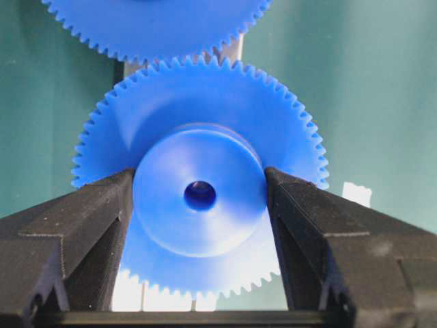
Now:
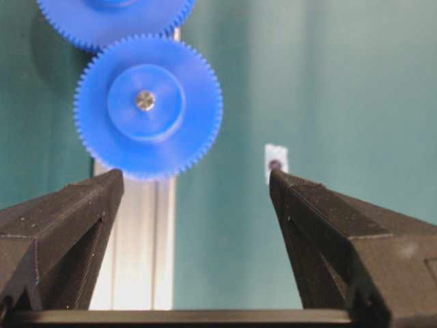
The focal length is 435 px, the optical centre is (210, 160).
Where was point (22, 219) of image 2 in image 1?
on the gripper
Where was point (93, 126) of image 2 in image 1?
hidden
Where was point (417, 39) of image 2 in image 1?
out of view
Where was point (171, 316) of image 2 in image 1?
on the gripper
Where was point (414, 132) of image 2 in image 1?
out of view
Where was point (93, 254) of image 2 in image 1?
on the gripper
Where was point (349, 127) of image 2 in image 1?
out of view
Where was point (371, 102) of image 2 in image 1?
out of view
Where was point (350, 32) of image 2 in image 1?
out of view
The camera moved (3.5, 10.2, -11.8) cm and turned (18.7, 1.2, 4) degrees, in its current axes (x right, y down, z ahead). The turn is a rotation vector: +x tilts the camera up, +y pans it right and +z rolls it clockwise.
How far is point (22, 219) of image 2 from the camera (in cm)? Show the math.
Same point in image 1: it moves with the camera, so can't triangulate
Depth by eye ≈ 10.7 cm
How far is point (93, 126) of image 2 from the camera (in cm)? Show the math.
Same point in image 1: hidden, so can't triangulate
Depth by eye ≈ 28.2 cm
